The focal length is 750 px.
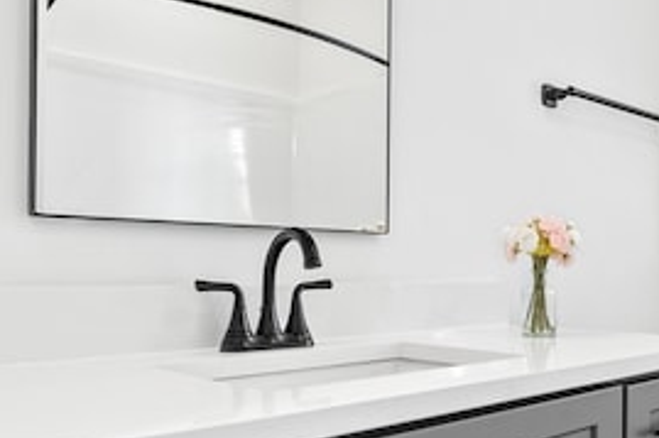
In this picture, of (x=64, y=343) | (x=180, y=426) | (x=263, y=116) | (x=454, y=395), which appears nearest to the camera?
(x=180, y=426)

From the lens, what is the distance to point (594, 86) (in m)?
2.06

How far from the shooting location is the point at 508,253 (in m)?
1.61

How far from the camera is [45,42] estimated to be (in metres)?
1.25

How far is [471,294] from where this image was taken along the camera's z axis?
1717 mm

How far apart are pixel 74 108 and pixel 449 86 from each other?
81 centimetres

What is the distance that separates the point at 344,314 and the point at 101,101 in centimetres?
56

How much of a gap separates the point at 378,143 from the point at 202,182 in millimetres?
391

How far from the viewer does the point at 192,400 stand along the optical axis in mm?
855

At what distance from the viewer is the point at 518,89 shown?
1.88 metres

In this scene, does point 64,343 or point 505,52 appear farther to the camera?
point 505,52

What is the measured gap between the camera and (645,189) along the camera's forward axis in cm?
219

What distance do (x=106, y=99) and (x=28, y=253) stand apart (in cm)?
27

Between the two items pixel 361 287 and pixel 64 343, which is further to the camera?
pixel 361 287

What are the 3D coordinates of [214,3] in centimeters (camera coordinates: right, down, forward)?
(-18, -37, 142)

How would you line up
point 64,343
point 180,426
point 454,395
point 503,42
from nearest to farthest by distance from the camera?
point 180,426
point 454,395
point 64,343
point 503,42

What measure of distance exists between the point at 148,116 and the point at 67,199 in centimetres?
19

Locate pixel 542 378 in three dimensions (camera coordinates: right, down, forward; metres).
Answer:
(0.29, 0.22, 1.00)

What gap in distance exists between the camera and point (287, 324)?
1.37 m

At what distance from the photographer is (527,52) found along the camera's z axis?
1906 mm

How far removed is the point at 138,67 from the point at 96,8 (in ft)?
0.33

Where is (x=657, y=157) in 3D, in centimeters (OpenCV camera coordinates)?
(104, -20, 225)
